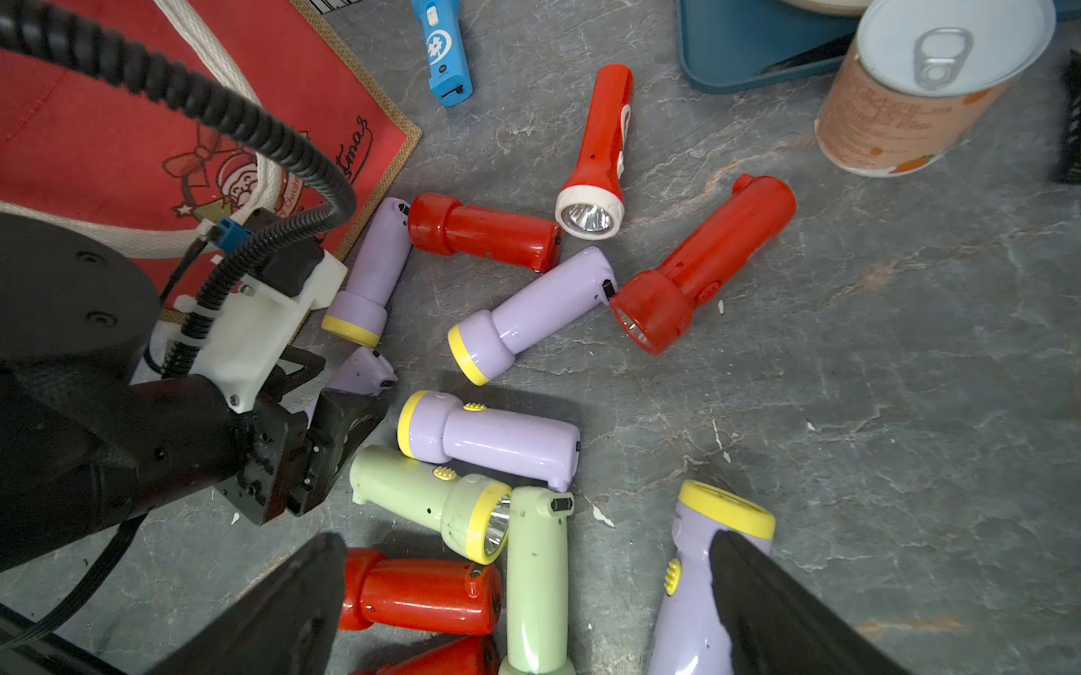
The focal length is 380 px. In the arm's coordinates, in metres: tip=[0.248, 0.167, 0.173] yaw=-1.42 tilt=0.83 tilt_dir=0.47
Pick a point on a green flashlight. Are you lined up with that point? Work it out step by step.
Green flashlight: at (534, 579)
Where the gripper would land if lowered straight down: (613, 499)
Offset right in the picture ≈ -0.042 m
Offset up in the picture ≈ -0.039 m
Picture right, in the arm's axes = (cos(yaw), sin(yaw)) = (cos(-1.42), sin(-1.42)) = (0.150, -0.989)
Picture up, in the arm's axes = (-sin(yaw), cos(yaw)) = (0.989, 0.150)
Move = offset right × picture right + offset up × picture up = -0.042 × (0.150, -0.989) + (-0.039) × (0.989, 0.150) = (-0.045, 0.036) m
New position = tip + move = (0.248, 0.167) + (-0.045, 0.036) = (0.203, 0.203) m
Length of the move = √((-0.045)² + 0.036²) = 0.058 m
Lined up (within 0.02 m)? 0.058 ≥ 0.02, so no
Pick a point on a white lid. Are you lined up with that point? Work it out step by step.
White lid: at (913, 87)
Where the gripper would land if lowered straight down: (613, 499)
Offset right in the picture ≈ 0.168 m
Offset up in the picture ≈ 0.189 m
Picture right, in the arm's axes = (cos(yaw), sin(yaw)) = (cos(-1.42), sin(-1.42)) = (0.150, -0.989)
Picture up, in the arm's axes = (-sin(yaw), cos(yaw)) = (0.989, 0.150)
Move = offset right × picture right + offset up × picture up = 0.168 × (0.150, -0.989) + 0.189 × (0.989, 0.150) = (0.212, -0.138) m
New position = tip + move = (0.248, 0.167) + (0.212, -0.138) = (0.460, 0.029) m
Length of the move = √(0.212² + (-0.138)²) = 0.253 m
Lined up (within 0.02 m)? 0.253 ≥ 0.02, so no
